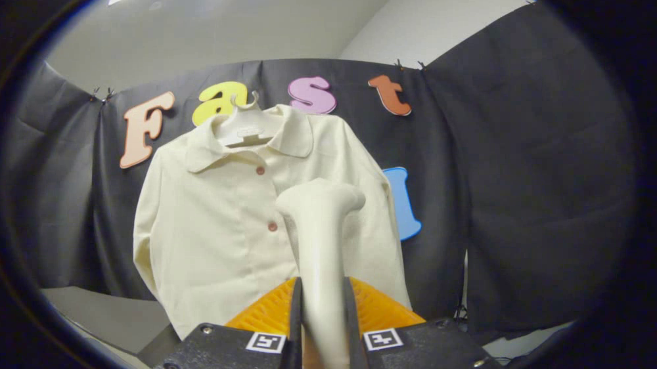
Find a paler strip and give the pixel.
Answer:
(525,341)

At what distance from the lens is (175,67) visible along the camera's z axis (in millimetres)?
1519

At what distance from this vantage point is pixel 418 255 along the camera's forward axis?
0.701 m

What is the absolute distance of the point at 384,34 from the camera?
1.472 meters

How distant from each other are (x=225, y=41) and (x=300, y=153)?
222.4 cm

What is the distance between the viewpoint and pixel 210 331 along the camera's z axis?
59mm

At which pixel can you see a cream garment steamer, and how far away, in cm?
[321,245], 14.6 cm

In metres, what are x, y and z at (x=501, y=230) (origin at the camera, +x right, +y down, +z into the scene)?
(0.730, 0.218, 0.669)

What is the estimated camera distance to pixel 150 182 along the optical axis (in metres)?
0.280

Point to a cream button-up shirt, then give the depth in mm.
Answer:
(216, 219), 287 mm

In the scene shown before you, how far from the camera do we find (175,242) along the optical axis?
0.254 meters

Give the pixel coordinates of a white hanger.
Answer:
[244,124]

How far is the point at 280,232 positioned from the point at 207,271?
13.3 centimetres

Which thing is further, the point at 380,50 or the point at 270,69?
the point at 380,50

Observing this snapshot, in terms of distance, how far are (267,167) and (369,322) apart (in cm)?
29.4

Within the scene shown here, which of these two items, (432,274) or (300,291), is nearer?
(300,291)

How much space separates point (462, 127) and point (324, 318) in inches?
42.62

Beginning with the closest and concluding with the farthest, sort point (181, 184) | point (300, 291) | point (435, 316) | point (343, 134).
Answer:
point (300, 291)
point (181, 184)
point (343, 134)
point (435, 316)

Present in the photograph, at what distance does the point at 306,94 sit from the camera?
0.819m

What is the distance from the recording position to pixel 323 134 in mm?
397

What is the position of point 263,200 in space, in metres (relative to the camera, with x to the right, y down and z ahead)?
(-0.099, 0.028, 0.315)
